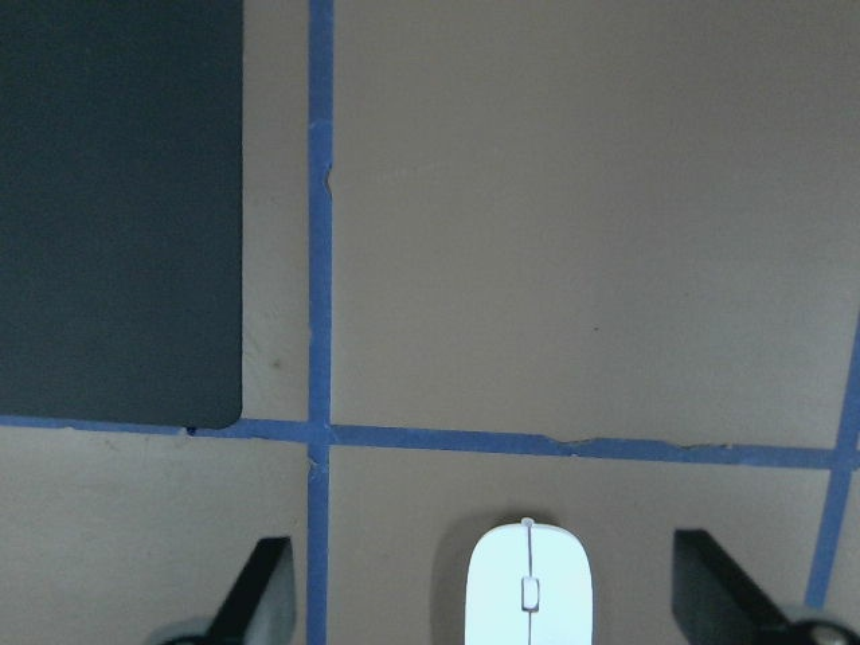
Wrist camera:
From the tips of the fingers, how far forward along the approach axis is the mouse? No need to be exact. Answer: Approximately 108 mm.
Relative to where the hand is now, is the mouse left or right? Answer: Right for the mouse.
